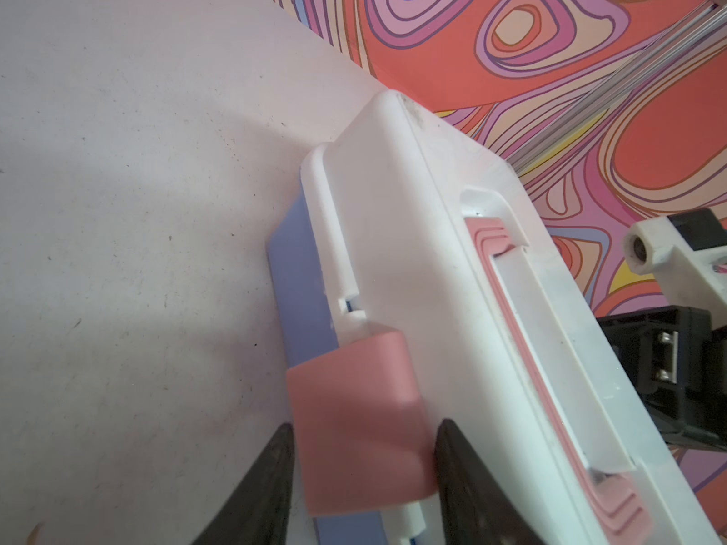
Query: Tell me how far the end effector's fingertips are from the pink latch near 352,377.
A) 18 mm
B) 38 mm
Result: A
